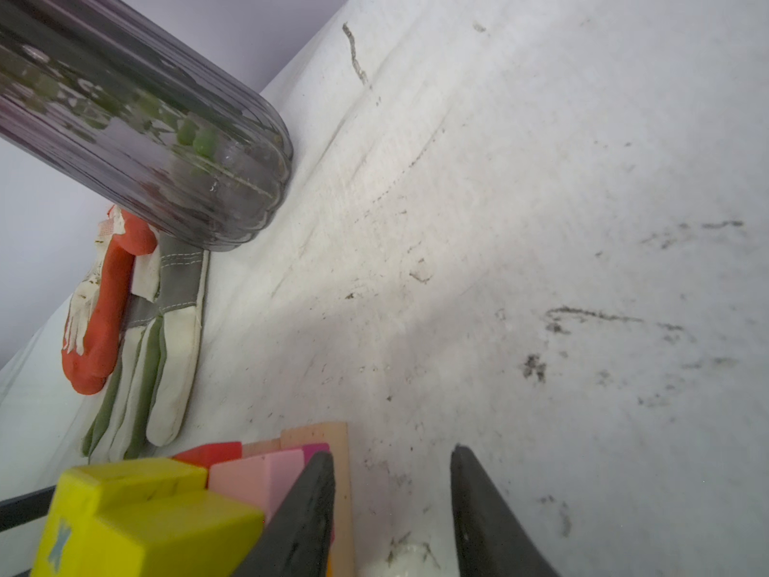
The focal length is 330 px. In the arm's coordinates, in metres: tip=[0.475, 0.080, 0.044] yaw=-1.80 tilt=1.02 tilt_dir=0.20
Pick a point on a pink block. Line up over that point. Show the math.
Pink block: at (262, 477)
Where the gripper would land: (425, 458)
Error right in the picture ≈ -0.030 m
Error up in the picture ≈ -0.003 m
Picture right, in the arm's axes = (cos(yaw), sin(yaw)) = (cos(-1.80), sin(-1.80)) = (-0.227, -0.974)
Picture up, in the arm's axes = (-sin(yaw), cos(yaw)) = (0.974, -0.227)
Move = error right · picture right + error up · picture up = -0.030 · (-0.227, -0.974) + (-0.003) · (0.974, -0.227) = (0.004, 0.030) m
Target = tip + move = (0.475, 0.080) + (0.004, 0.030) = (0.479, 0.110) m
Distance to move = √(0.004² + 0.030²) = 0.030 m
Lined up already (within 0.02 m)? 0.030 ≥ 0.02, so no
